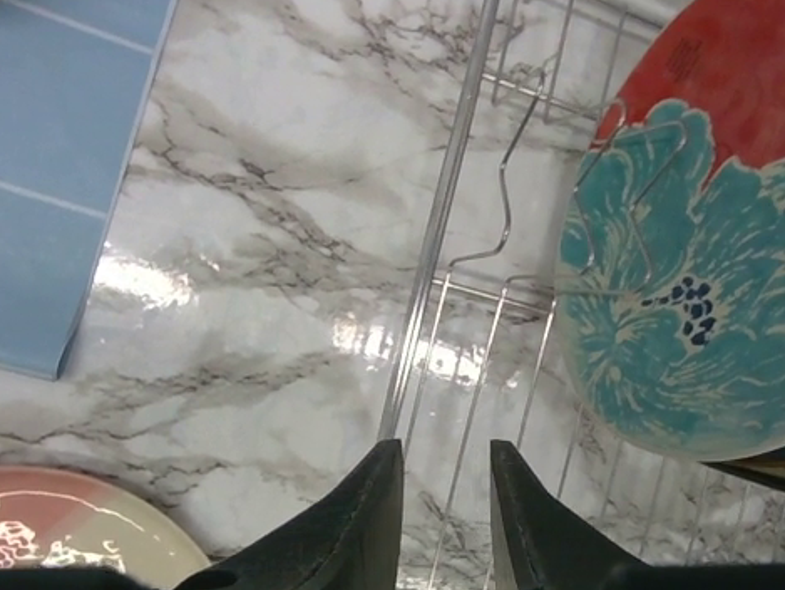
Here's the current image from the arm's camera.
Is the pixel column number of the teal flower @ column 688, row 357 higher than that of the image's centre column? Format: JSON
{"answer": "yes"}
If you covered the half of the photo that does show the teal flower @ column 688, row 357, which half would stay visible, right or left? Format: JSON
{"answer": "left"}
